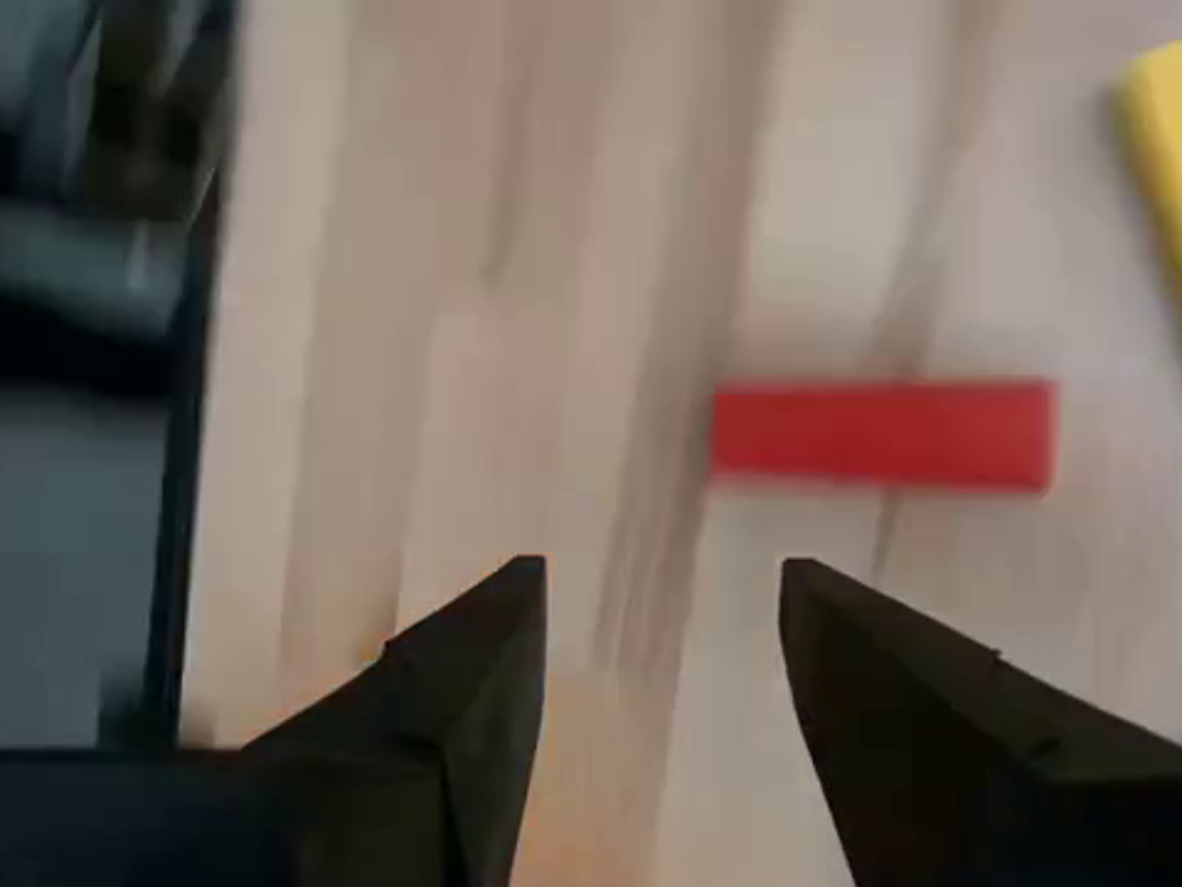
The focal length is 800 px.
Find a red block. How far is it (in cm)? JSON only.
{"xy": [877, 432], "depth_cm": 18.5}
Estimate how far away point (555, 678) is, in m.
0.24
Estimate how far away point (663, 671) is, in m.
0.22
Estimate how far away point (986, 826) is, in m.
0.06
